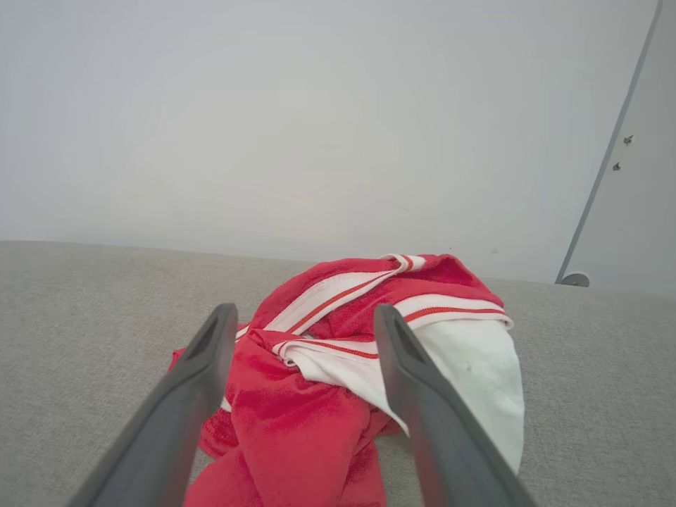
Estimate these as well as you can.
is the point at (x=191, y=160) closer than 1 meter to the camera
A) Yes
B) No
A
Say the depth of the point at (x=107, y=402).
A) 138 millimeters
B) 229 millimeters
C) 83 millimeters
B
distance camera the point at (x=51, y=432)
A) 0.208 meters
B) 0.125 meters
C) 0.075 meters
A
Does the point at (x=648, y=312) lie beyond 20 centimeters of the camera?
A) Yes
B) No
A
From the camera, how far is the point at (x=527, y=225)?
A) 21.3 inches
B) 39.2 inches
A
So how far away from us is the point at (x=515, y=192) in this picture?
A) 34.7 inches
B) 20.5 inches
B
